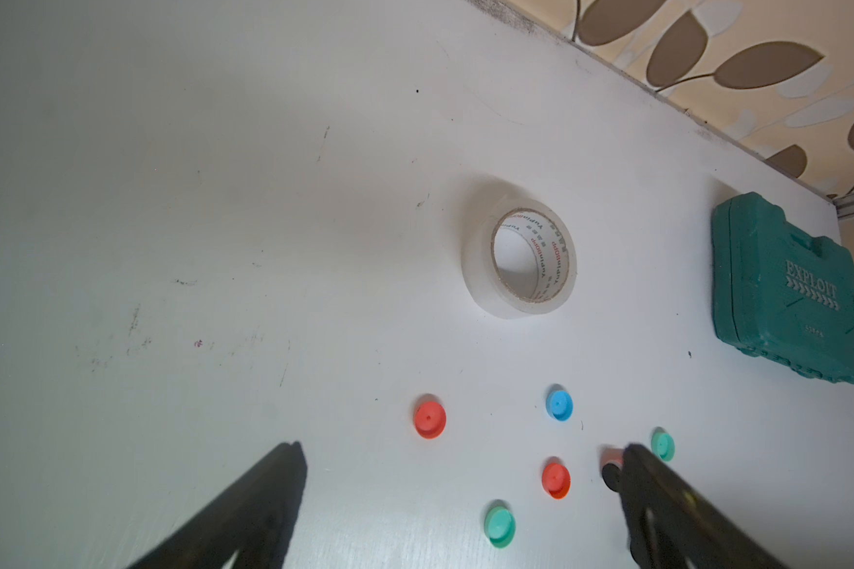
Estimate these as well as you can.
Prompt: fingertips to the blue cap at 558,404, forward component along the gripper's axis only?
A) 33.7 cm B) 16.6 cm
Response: B)

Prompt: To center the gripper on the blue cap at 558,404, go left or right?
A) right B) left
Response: A)

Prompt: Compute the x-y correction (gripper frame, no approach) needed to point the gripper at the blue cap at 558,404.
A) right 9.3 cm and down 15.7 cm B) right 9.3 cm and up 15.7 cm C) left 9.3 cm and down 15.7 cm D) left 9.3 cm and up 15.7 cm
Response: A)

